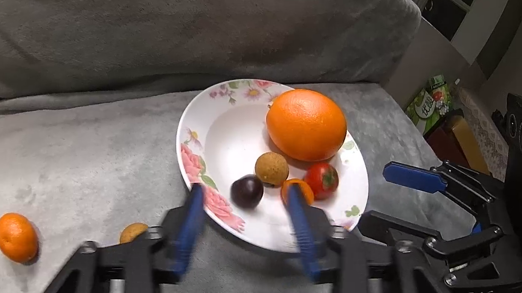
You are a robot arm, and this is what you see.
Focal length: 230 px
Input: how wide would u say the bigger mandarin located at (x=306, y=124) is
Answer in a sentence.
Output: I'd estimate 0.073 m.
Input: Depth reading at the bigger mandarin located at (x=306, y=124)? Answer in a sentence.
Output: I'd estimate 0.186 m.
